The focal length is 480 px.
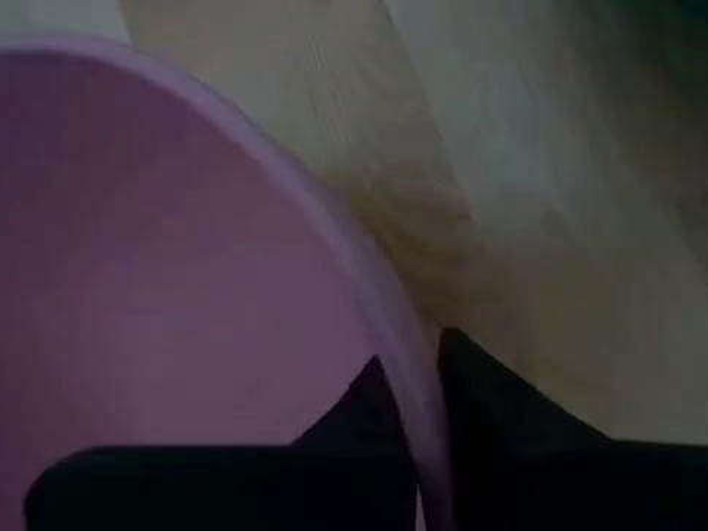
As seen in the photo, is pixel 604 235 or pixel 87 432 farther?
pixel 87 432

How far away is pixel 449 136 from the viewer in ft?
0.416

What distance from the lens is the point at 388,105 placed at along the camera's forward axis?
13.4cm

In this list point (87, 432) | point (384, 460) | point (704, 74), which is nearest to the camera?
point (384, 460)

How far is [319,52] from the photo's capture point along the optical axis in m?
0.143

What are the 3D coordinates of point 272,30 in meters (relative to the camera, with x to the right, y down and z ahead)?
(-0.025, -0.073, 0.150)

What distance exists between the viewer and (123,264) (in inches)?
5.73

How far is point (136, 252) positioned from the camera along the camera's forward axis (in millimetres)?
143

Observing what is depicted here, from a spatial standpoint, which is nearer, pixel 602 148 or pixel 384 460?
pixel 384 460

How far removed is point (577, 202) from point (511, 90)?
0.033 metres

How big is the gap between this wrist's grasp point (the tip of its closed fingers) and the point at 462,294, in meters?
0.024

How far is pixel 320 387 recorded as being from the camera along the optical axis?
0.133m

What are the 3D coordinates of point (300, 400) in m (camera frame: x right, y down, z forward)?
(-0.015, 0.038, 0.137)

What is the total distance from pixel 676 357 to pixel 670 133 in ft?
0.168

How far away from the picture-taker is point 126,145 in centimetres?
12.2

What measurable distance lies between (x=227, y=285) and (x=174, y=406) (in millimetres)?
43

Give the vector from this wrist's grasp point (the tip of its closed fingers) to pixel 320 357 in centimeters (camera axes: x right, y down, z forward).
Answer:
(-2.5, 0.6, 2.4)

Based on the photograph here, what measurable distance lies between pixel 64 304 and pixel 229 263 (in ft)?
0.182

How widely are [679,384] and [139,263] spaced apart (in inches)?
5.75

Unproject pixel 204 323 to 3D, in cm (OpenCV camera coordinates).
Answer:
(-4.5, 1.8, 14.6)

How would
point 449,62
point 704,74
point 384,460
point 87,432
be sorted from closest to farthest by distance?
1. point 384,460
2. point 704,74
3. point 449,62
4. point 87,432

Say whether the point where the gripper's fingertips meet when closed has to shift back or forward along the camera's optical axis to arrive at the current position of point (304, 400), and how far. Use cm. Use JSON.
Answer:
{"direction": "forward", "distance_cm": 2.8}

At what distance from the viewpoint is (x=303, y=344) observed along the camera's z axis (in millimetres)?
134

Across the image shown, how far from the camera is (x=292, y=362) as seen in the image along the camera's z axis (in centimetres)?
13.7

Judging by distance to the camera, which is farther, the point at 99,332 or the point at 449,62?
the point at 99,332

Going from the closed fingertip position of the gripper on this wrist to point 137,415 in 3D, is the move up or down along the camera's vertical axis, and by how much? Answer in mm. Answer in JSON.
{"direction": "down", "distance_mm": 28}

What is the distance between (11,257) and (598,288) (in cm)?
16.0
